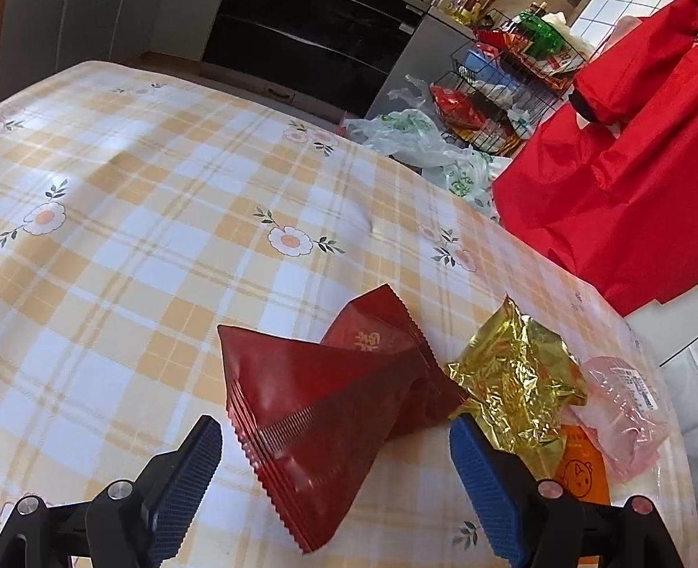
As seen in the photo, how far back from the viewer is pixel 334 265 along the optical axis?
0.240 m

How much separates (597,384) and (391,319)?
0.200 metres

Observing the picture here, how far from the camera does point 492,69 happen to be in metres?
0.960

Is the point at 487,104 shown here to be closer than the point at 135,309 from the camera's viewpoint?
No

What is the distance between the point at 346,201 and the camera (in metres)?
0.301

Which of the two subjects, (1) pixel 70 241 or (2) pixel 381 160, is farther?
(2) pixel 381 160

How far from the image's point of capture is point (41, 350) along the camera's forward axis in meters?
0.116

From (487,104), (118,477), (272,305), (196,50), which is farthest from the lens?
(196,50)

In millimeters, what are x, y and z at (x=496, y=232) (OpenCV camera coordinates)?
(190, -70, 429)

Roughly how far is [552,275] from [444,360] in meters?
0.316

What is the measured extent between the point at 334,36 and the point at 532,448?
5.688ft

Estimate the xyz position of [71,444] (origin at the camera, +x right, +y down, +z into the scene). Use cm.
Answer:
(-11.3, 6.2, 10.1)

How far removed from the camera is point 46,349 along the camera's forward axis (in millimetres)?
118

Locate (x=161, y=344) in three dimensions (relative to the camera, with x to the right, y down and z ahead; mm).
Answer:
(-88, 27, 150)

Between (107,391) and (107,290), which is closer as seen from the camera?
(107,391)

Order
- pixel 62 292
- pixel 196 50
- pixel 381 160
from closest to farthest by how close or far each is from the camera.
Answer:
pixel 62 292, pixel 381 160, pixel 196 50

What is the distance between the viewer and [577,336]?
14.57 inches

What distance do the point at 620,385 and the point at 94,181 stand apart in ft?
1.397

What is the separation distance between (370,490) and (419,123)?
1.101m

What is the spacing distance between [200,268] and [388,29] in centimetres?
164.4

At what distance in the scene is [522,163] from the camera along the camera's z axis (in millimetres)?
673

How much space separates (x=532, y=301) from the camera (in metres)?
0.357

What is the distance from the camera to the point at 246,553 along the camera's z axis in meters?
0.108
